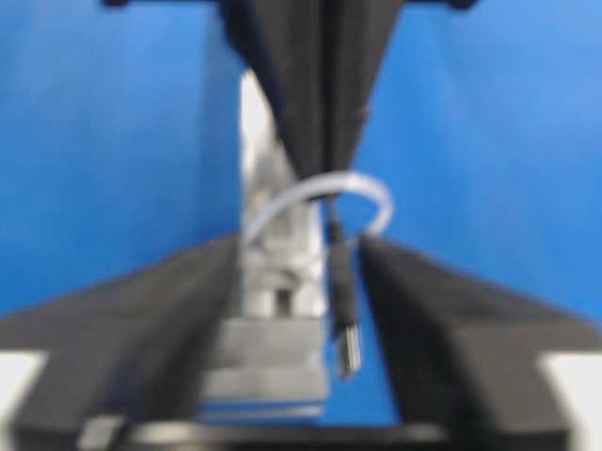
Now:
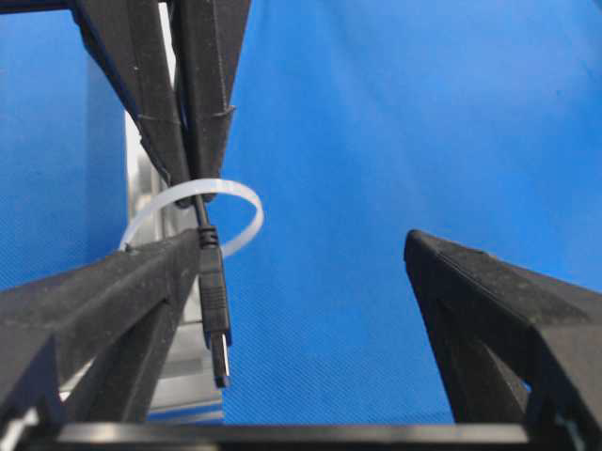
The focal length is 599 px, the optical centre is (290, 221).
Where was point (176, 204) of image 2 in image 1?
[306, 198]
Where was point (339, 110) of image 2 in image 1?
[448, 125]
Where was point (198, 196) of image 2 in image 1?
[329, 192]
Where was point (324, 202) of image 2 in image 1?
[430, 214]
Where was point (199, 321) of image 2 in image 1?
[309, 316]
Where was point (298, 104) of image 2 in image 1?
[408, 116]
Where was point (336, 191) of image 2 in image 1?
[442, 204]
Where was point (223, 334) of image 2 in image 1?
[348, 327]
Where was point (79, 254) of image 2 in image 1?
[191, 240]
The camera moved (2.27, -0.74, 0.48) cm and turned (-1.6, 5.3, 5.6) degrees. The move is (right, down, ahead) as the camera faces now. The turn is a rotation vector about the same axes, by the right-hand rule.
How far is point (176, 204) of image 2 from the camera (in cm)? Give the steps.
In image 1: (306, 198)
Lens distortion: small
Without the rotation = (306, 198) rotated by (1.6, -5.3, -5.6) degrees = (247, 182)
Disparity in x = 247 − 176 = 71 px
Pixels from centre = 247 − 290 = -43 px
Depth = (focal length × move right − pixels from centre × move ahead) ÷ disparity = (599 × 2.27 − (-43) × 0.48) ÷ 71 = (1359.73 − (-20.64)) ÷ 71 = 1380.37 ÷ 71 = 19.4 cm
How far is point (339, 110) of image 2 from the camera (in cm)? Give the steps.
In image 1: (448, 125)
Lens distortion: small
Without the rotation = (448, 125) rotated by (1.6, -5.3, -5.6) degrees = (380, 98)
Disparity in x = 380 − 339 = 41 px
Pixels from centre = 380 − 290 = 90 px
Depth = (focal length × move right − pixels from centre × move ahead) ÷ disparity = (599 × 2.27 − 90 × 0.48) ÷ 41 = (1359.73 − 43.2) ÷ 41 = 1316.53 ÷ 41 = 32.1 cm
